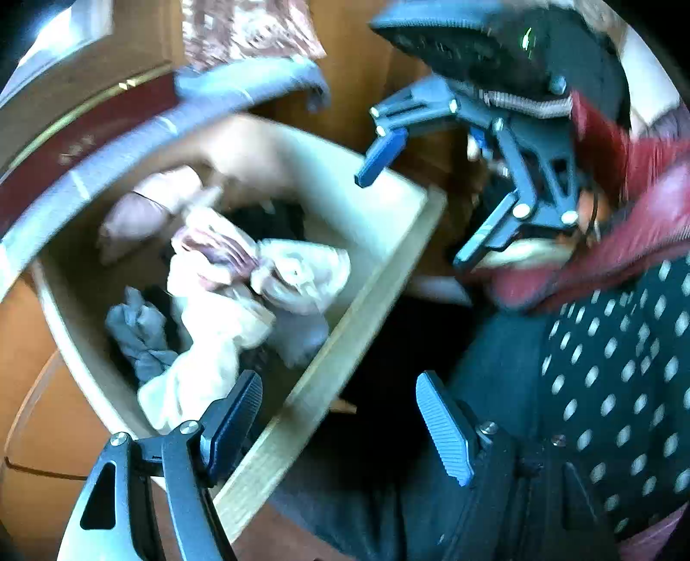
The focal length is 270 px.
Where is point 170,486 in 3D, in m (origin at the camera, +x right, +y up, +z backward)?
(-0.044, -0.049, -0.045)

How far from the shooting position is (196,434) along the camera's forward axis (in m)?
0.068

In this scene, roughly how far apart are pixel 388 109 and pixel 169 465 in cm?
22.6

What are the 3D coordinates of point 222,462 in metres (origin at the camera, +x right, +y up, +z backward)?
(-0.037, -0.052, -0.066)

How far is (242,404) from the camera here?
0.292ft

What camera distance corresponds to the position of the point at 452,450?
0.072 metres

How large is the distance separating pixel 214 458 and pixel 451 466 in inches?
3.01

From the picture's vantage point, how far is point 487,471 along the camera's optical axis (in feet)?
0.170

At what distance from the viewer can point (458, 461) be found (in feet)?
0.217

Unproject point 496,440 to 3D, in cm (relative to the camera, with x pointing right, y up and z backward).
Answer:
(4.9, -4.5, -6.3)

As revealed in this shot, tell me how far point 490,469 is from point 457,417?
2.6cm

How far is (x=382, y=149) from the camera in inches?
6.32

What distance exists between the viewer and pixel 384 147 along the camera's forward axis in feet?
0.523

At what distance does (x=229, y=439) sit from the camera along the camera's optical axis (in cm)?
7.4

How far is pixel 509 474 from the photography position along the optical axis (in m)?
0.048

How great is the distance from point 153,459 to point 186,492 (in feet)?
0.078

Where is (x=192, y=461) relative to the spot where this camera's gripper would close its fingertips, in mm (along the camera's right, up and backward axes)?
(-42, -13, 73)
